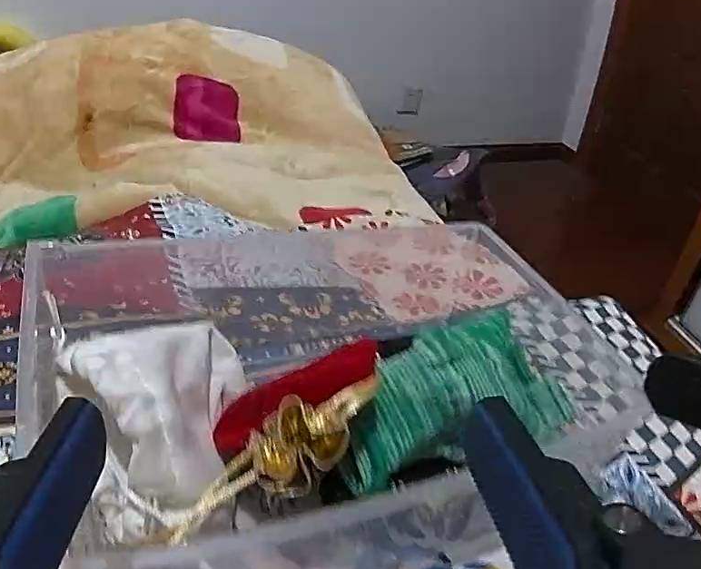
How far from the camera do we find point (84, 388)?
194 millimetres

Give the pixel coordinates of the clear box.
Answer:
(276, 544)

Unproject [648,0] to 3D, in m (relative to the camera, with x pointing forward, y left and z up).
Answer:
(1.710, -1.175, 1.050)

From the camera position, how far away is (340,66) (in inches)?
63.51

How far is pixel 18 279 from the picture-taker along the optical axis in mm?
324

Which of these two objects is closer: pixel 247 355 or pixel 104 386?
pixel 104 386

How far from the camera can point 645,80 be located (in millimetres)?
1823

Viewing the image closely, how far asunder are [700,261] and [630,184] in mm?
914

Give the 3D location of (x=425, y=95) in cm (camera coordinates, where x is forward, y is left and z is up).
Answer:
(182.5, -26.6, 64.1)

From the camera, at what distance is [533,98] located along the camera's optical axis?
6.808 ft

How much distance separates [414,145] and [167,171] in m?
1.09

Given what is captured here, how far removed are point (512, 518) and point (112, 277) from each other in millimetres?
214

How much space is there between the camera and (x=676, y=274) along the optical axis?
124.6 cm

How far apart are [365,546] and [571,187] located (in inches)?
86.92

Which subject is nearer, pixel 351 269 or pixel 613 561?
pixel 613 561

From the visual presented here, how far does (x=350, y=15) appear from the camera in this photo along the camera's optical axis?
1523 millimetres

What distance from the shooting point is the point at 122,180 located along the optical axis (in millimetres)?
519

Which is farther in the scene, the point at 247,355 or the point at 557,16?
the point at 557,16
